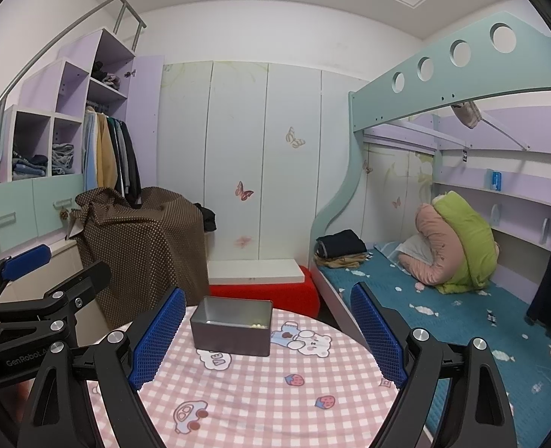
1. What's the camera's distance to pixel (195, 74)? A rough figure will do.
Roughly 1.4 meters.
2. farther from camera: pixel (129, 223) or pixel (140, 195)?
Pixel (140, 195), it's more distant.
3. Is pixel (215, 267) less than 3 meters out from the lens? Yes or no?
yes
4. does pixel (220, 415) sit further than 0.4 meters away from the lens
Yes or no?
no
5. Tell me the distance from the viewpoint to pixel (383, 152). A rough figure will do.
That's 1.7 meters.
